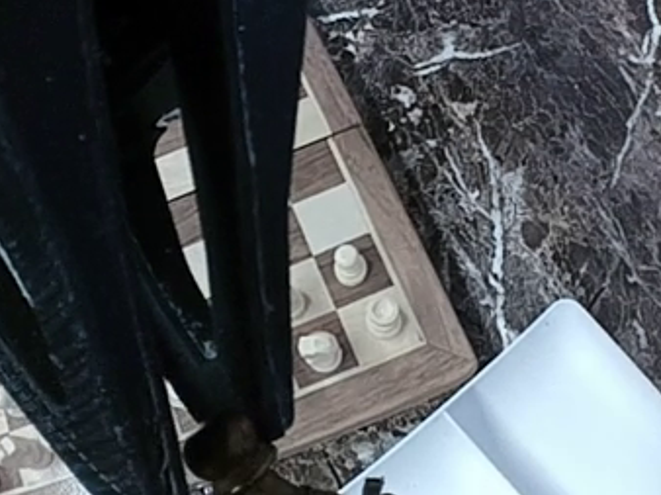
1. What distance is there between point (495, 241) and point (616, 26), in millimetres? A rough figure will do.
173 millimetres
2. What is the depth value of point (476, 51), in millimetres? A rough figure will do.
394 millimetres
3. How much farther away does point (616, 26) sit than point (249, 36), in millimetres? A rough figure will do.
304 millimetres
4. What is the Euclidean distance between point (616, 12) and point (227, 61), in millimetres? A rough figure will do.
391 millimetres
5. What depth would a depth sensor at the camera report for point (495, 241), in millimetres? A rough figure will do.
355 millimetres
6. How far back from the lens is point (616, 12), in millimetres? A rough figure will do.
395 millimetres
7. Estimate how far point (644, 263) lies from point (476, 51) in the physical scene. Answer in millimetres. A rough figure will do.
162 millimetres
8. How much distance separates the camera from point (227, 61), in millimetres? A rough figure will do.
87 millimetres
